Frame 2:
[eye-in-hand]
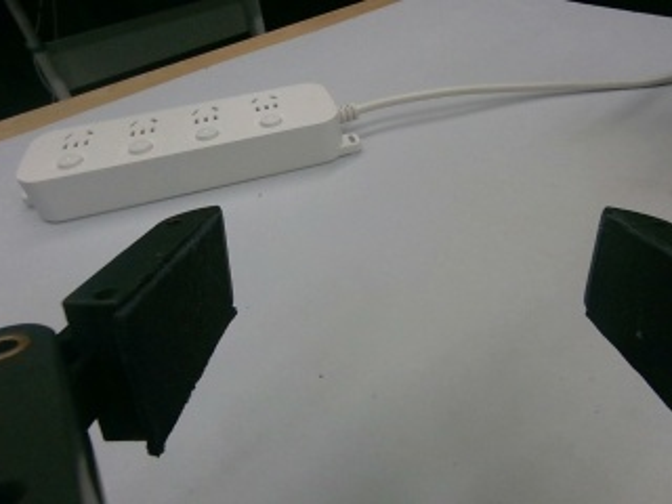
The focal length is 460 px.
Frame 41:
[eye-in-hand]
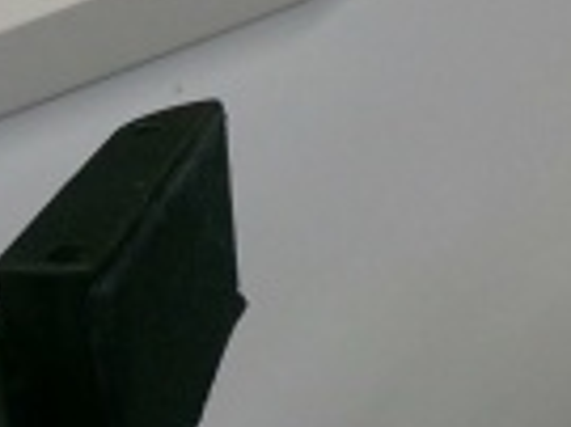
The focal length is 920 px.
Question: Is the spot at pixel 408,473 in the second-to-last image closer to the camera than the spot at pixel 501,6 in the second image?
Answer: Yes

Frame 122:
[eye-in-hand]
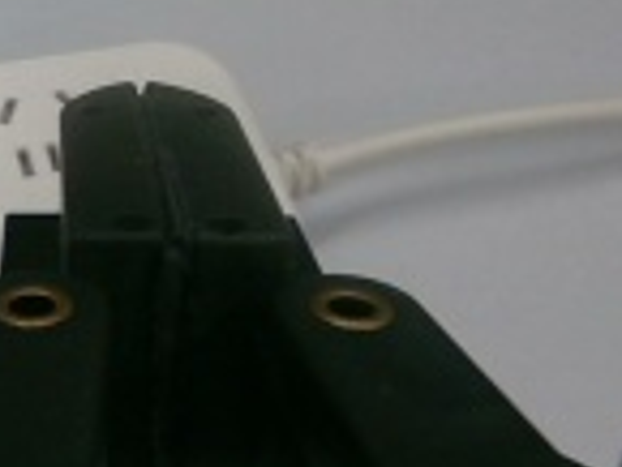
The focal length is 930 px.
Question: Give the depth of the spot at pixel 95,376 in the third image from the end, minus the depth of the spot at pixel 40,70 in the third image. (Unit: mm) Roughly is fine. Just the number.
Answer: -129

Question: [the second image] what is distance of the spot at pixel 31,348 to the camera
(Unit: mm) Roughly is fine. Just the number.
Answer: 82

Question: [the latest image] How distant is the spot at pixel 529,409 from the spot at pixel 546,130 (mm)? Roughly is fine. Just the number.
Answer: 87

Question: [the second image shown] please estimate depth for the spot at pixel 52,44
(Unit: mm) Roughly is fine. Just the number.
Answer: 314

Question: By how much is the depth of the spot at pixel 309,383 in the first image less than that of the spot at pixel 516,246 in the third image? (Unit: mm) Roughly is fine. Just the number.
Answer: 55

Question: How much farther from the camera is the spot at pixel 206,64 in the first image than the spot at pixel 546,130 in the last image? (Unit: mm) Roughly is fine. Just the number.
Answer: 277

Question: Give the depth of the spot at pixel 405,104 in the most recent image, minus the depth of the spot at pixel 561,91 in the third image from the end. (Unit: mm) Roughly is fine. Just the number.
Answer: -88

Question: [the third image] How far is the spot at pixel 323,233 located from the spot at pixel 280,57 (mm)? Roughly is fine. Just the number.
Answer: 59

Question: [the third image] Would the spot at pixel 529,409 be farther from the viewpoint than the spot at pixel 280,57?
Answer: No

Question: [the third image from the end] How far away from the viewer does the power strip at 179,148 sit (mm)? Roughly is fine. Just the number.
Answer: 299

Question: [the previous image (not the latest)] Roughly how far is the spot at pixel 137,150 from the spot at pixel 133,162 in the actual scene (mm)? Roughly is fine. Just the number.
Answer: 3

